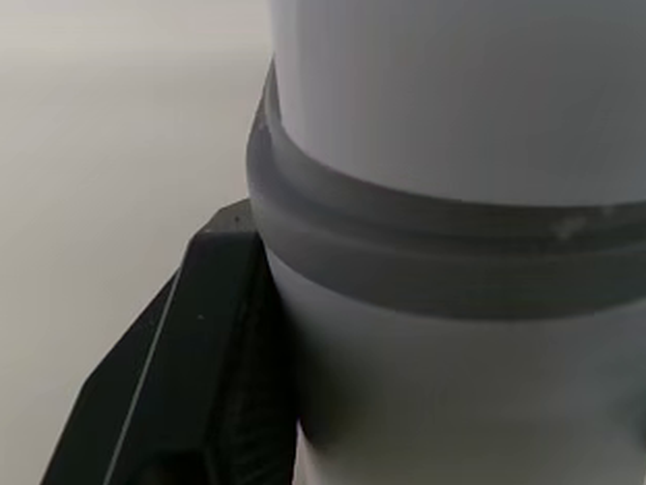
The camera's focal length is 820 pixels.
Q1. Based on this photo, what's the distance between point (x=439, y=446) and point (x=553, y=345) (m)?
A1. 0.016

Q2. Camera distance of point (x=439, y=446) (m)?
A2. 0.074

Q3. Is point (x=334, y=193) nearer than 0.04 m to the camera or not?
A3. no

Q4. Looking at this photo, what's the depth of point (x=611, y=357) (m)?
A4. 0.066

